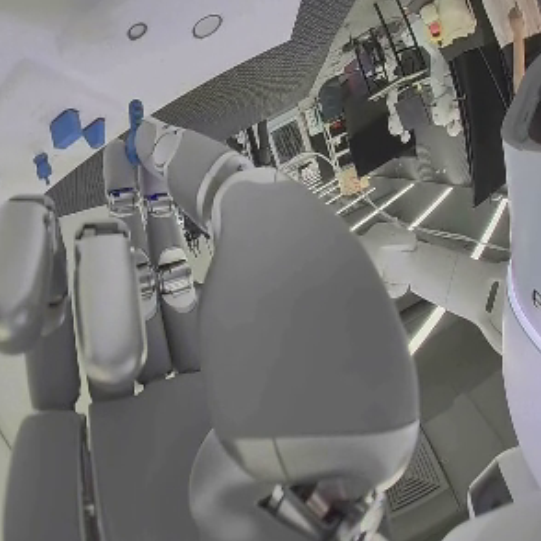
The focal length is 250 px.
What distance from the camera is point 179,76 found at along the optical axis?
178 mm

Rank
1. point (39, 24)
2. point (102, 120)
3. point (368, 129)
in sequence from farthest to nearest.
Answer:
point (368, 129) > point (102, 120) > point (39, 24)

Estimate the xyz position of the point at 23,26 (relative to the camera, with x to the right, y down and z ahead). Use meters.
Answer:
(-0.104, -0.084, 0.047)

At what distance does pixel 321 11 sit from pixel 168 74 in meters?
0.165

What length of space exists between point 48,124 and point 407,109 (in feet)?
7.692

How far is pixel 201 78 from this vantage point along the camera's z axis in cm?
20.6

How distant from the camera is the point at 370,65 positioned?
6.084 ft

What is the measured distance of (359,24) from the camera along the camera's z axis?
1659 millimetres

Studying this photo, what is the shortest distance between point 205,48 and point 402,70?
2.237m

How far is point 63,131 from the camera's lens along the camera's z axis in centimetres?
11.9

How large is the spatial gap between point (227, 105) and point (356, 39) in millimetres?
2212

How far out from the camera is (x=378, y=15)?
1.558m

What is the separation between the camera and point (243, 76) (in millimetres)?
272

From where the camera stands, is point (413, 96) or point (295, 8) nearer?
point (295, 8)

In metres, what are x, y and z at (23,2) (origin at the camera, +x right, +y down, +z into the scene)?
(-0.095, -0.084, 0.039)

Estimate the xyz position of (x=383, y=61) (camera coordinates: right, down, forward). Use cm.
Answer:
(110.5, -142.7, 181.8)

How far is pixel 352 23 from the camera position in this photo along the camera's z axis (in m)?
1.595

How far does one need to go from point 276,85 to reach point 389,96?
2.069 metres

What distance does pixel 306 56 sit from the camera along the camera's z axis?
30.1 cm

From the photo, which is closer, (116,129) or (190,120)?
(116,129)

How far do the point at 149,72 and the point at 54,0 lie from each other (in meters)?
0.102

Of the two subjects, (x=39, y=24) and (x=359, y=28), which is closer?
(x=39, y=24)

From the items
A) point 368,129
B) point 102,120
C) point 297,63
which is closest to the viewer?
point 102,120
